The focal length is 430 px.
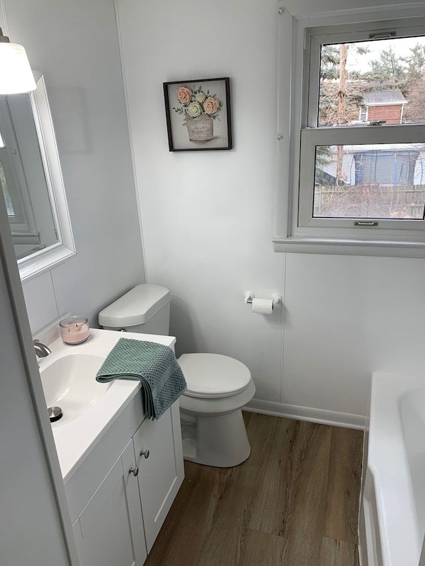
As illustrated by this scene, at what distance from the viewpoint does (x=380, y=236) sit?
2.09 m

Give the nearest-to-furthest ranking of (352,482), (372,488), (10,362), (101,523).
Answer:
(10,362) < (101,523) < (372,488) < (352,482)

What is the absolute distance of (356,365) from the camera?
2.32 metres

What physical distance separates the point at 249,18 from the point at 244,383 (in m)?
1.70

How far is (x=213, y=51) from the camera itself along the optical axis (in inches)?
79.9

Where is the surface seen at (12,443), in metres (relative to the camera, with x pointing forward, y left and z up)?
(0.78, 0.36, -0.29)

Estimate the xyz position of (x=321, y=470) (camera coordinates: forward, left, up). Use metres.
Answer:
(2.18, -0.55, -0.95)

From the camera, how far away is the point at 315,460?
7.34ft

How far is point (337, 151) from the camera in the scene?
205 centimetres

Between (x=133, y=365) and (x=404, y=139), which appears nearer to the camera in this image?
(x=133, y=365)

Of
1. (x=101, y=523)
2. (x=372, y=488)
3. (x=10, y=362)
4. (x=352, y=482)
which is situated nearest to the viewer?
(x=10, y=362)

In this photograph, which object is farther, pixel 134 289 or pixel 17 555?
pixel 134 289

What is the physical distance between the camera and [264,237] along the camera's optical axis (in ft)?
7.39

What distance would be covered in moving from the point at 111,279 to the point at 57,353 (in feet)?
2.00

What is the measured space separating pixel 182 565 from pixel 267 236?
1.54 metres

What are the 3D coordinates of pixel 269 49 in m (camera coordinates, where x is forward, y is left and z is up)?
(1.95, -0.26, 1.07)

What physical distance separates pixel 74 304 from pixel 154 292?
0.50 m

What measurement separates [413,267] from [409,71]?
87 cm

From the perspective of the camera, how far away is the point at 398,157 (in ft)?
6.47

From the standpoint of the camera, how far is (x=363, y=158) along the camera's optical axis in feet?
6.63

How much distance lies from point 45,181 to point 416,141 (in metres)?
1.62

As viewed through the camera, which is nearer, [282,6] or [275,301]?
[282,6]

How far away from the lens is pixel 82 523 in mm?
1229
